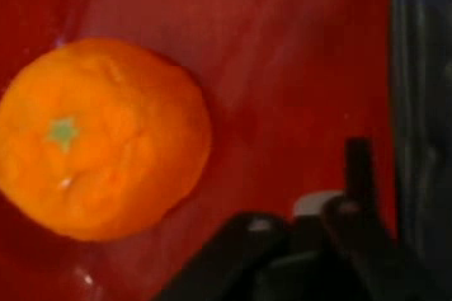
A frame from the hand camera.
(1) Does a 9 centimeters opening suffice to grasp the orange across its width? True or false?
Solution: true
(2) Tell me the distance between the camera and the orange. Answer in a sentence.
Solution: Its depth is about 21.6 centimeters.
